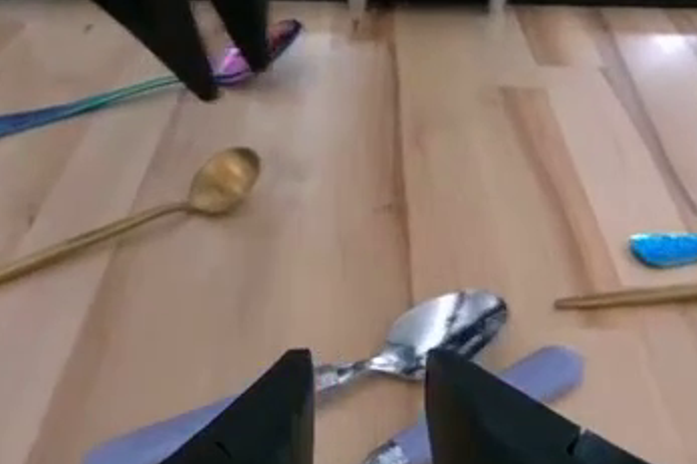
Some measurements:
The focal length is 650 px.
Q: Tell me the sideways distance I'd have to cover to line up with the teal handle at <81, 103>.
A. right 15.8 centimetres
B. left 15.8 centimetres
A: B.
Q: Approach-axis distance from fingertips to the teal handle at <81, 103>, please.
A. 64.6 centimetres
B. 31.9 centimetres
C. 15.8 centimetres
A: B.
